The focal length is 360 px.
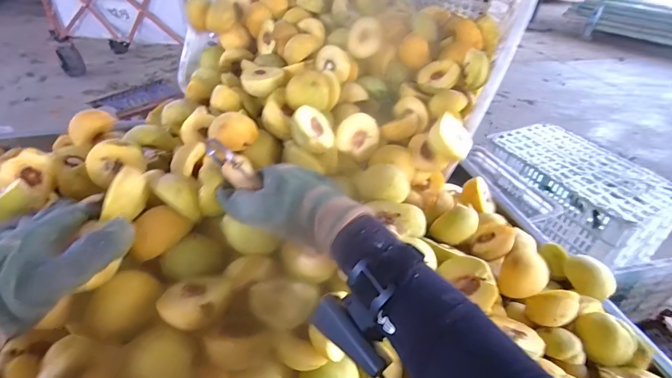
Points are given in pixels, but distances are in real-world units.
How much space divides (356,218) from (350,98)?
29.6cm

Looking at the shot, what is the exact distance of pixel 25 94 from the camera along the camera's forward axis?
6.245ft

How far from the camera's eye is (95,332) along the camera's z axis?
287mm

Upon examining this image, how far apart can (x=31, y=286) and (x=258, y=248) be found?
0.555 ft

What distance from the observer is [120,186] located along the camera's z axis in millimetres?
327

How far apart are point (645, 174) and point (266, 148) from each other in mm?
1176

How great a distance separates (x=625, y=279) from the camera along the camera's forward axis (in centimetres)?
80.4

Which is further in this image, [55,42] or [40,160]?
[55,42]

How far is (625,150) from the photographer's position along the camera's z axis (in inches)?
66.17

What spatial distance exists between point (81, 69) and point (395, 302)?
242.4 centimetres

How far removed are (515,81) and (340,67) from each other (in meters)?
2.091

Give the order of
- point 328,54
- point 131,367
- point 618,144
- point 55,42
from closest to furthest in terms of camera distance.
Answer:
point 131,367 → point 328,54 → point 618,144 → point 55,42

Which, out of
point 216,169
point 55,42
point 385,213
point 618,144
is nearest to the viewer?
point 216,169

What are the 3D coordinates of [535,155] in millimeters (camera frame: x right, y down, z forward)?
(627, -106, 1129)

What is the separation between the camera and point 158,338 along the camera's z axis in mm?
276

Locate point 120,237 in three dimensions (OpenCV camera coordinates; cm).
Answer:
(-17.8, 4.0, 29.6)

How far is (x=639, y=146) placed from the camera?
67.23 inches

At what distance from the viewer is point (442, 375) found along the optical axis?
217 mm

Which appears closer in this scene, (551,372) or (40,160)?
(551,372)

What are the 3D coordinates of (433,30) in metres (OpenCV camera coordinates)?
(0.161, -0.261, 0.591)

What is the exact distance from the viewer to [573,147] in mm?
1181

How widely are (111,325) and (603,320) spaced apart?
528 millimetres

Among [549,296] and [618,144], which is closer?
[549,296]
